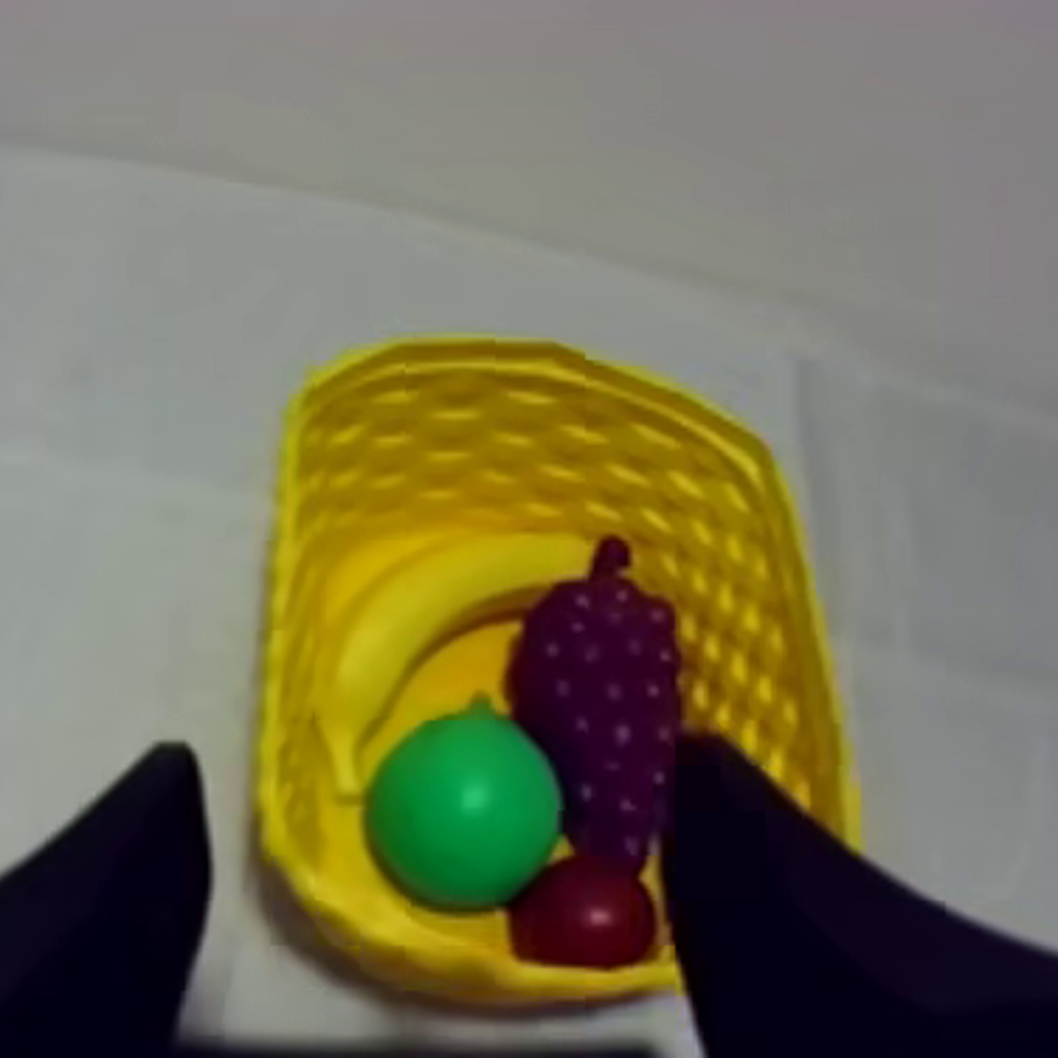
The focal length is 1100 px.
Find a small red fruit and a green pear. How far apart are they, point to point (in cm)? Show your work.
Small red fruit: pixel (581, 910), depth ~ 31.3 cm
Green pear: pixel (462, 806), depth ~ 32.3 cm
Gap across the image ~ 4.7 cm
Depth gap = 32.3 - 31.3 = 1.0 cm
Straight-line distance = sqrt(gap across the image**2 + depth gap**2) = sqrt(4.7**2 + 1.0**2) = 4.8 cm
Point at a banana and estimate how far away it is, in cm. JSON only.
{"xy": [406, 620], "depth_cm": 38.4}
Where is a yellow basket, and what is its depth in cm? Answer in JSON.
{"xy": [476, 381], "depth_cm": 38.3}
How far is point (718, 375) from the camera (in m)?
0.544
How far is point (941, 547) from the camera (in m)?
0.516
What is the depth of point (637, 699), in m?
0.370
